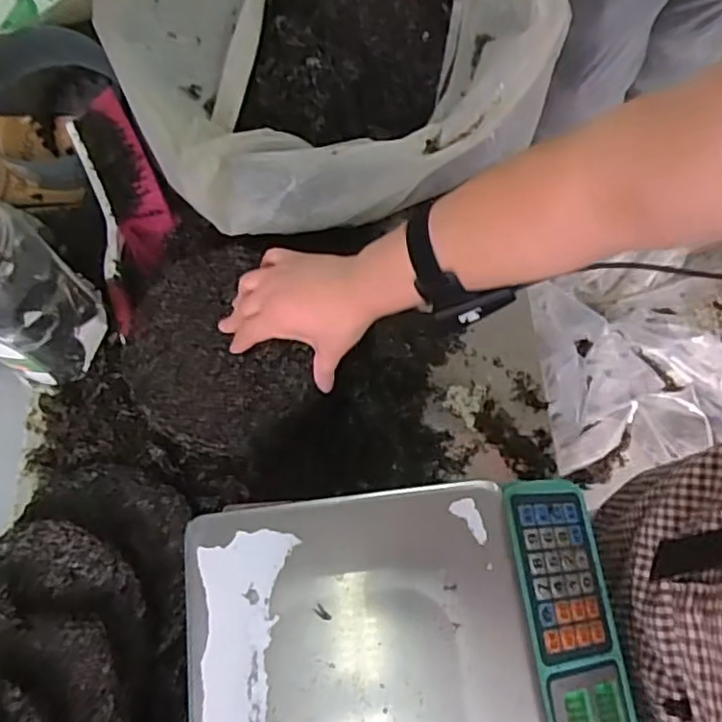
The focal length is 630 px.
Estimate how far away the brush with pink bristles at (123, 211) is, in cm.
74.1
